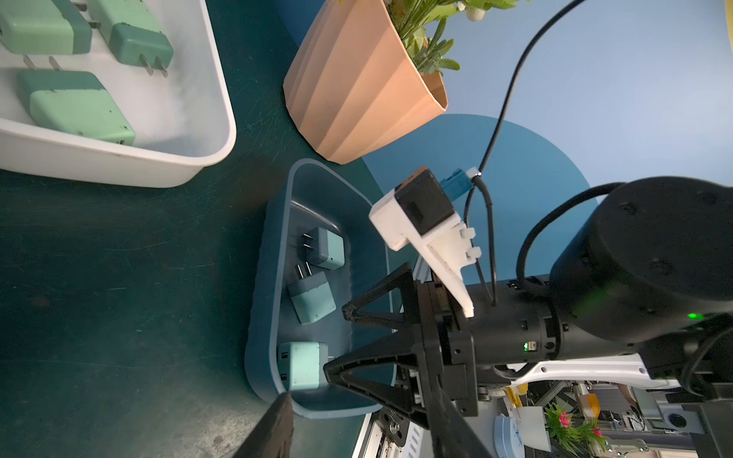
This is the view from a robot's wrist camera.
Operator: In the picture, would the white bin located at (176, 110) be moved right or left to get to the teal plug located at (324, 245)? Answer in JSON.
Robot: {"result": "right"}
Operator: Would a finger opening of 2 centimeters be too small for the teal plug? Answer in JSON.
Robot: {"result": true}
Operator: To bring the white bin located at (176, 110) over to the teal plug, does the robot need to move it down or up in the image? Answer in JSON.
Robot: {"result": "down"}
